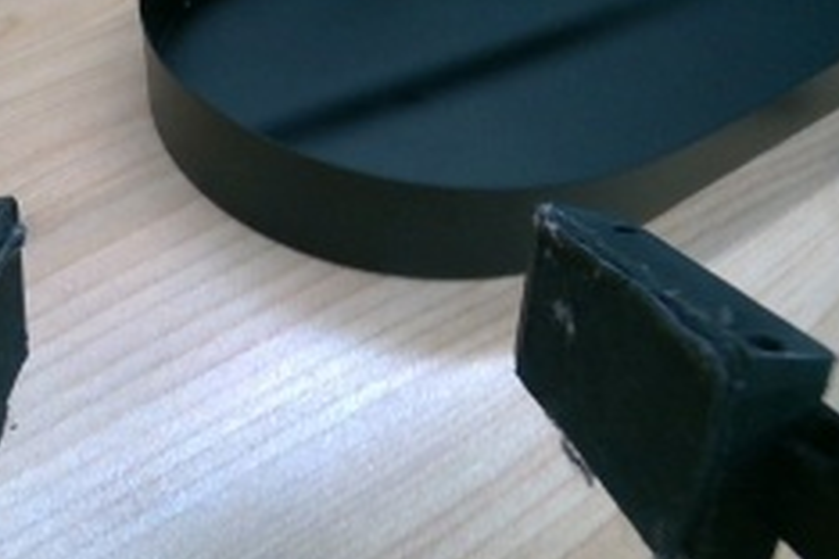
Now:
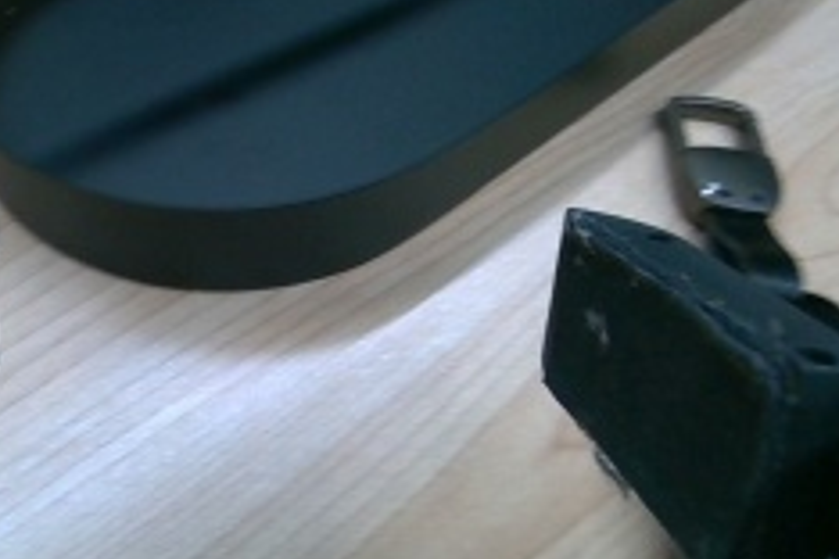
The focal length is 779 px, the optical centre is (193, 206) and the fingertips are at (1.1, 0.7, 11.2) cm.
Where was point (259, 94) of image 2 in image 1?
[440, 99]
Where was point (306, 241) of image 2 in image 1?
[507, 234]
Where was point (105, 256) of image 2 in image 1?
[294, 233]
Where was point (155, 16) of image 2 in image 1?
[330, 20]
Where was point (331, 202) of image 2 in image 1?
[521, 196]
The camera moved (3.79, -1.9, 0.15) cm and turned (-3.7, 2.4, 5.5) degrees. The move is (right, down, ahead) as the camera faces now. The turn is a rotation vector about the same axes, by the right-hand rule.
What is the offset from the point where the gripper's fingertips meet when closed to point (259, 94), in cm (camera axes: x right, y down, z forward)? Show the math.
In image 1: (440, 99)
Lens distortion: small
Without the rotation = (440, 99) rotated by (3.7, -2.4, -5.5) degrees = (394, 27)
Parallax in x = 394 - 259 = 135 px
Pixels from centre = 394 - 193 = 201 px
Depth = (focal length * move right - pixels from centre * move ahead) / parallax = (779 * 3.79 - 201 * 0.15) / 135 = (2952.41 - 30.15) / 135 = 2922.26 / 135 = 21.6 cm
Right of the camera = (x - centre x) * depth / focal length = (259 - 193) * 21.6 / 779 = 1.8 cm
Down from the camera = (y - centre y) * depth / focal length = (94 - 206) * 21.6 / 779 = -3.1 cm
Offset = (right, down, depth) - fingertips = (1.8, -3.1, 21.6) - (1.1, 0.7, 11.2) = (0.7, -3.8, 10.4) cm
Is that point where the fingertips would close? no
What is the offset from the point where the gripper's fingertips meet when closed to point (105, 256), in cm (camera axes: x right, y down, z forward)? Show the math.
In image 1: (294, 233)
Lens distortion: small
Without the rotation = (294, 233) rotated by (3.7, -2.4, -5.5) degrees = (261, 175)
Parallax in x = 261 - 105 = 156 px
Pixels from centre = 261 - 193 = 68 px
Depth = (focal length * move right - pixels from centre * move ahead) / parallax = (779 * 3.79 - 68 * 0.15) / 156 = (2952.41 - 10.2) / 156 = 2942.21 / 156 = 18.9 cm
Right of the camera = (x - centre x) * depth / focal length = (105 - 193) * 18.9 / 779 = -2.1 cm
Down from the camera = (y - centre y) * depth / focal length = (256 - 206) * 18.9 / 779 = 1.2 cm
Offset = (right, down, depth) - fingertips = (-2.1, 1.2, 18.9) - (1.1, 0.7, 11.2) = (-3.2, 0.5, 7.7) cm
Is that point where the fingertips would close? no
